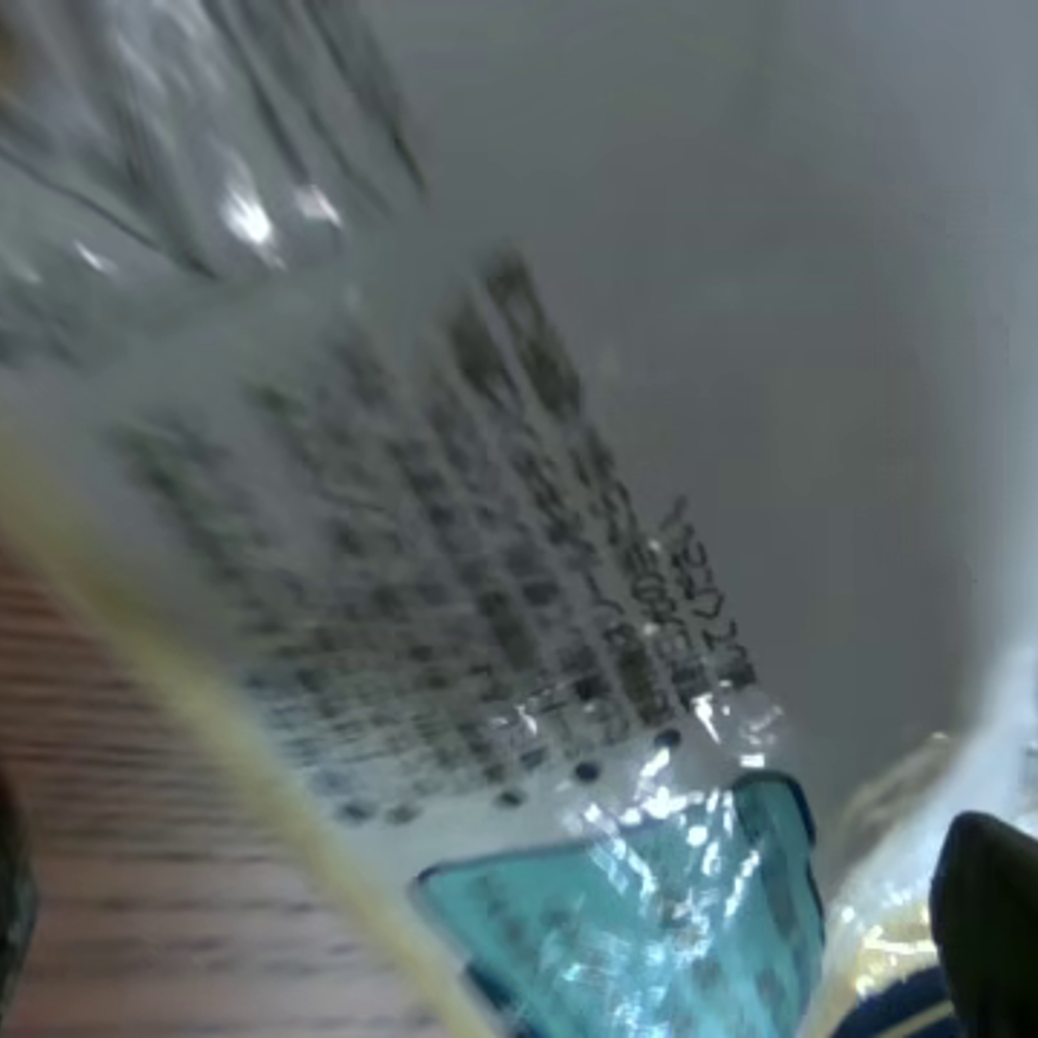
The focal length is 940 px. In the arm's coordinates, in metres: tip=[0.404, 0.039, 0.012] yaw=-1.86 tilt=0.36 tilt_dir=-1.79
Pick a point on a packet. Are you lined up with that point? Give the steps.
Packet: pixel (664, 413)
Going straight down, the gripper lands at: (420, 748)
Error right in the picture ≈ 0.029 m
Error up in the picture ≈ 0.039 m
Picture right, in the arm's axes = (cos(yaw), sin(yaw)) = (cos(-1.86), sin(-1.86)) = (-0.285, -0.958)
Picture up, in the arm's axes = (-sin(yaw), cos(yaw)) = (0.958, -0.285)
Move = error right × picture right + error up × picture up = 0.029 × (-0.285, -0.958) + 0.039 × (0.958, -0.285) = (0.029, -0.039) m
Goal = tip + move = (0.404, 0.039) + (0.029, -0.039) = (0.433, 0.000) m
Distance to move = √(0.029² + (-0.039)²) = 0.049 m
Lined up (within 0.02 m)? 0.049 ≥ 0.02, so no
